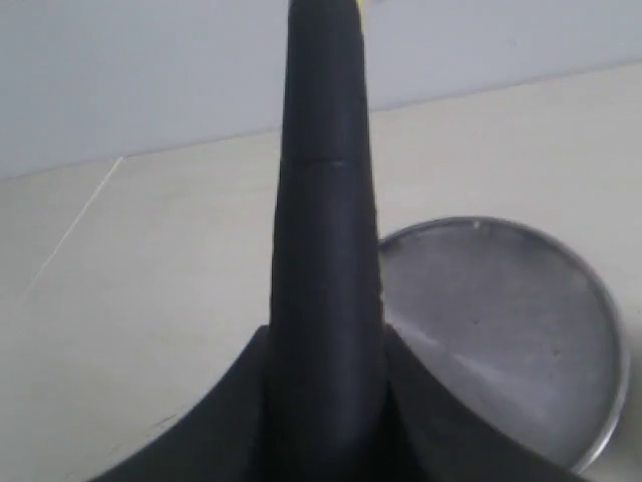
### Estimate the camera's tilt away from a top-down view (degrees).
48°

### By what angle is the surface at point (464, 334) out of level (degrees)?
1°

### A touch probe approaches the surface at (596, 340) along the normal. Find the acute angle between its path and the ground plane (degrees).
67°

